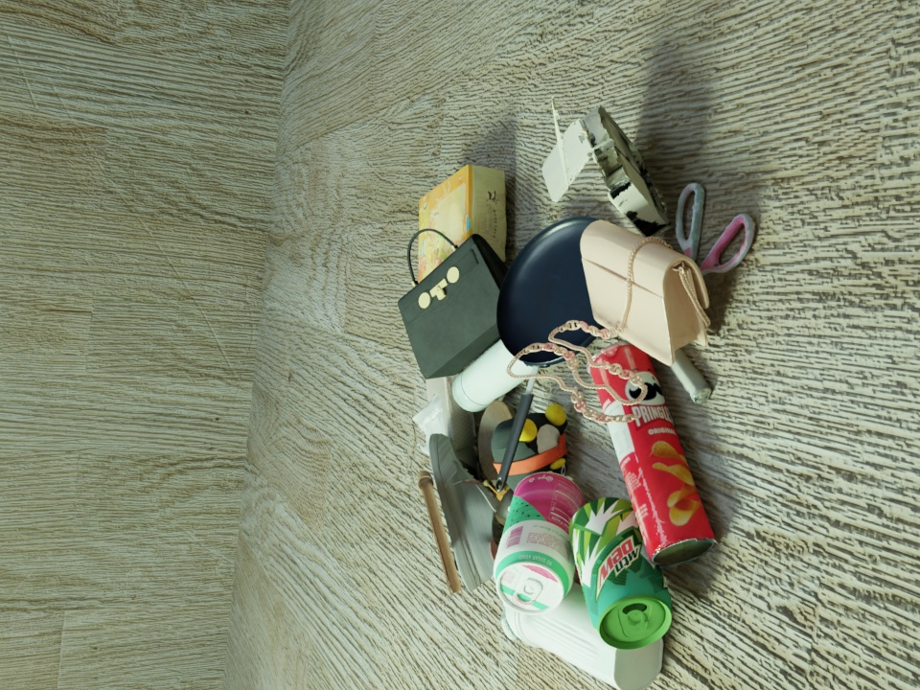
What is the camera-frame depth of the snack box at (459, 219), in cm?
137.1
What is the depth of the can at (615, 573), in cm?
91.0
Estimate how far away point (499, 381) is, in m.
1.196
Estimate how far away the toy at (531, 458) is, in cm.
111.8
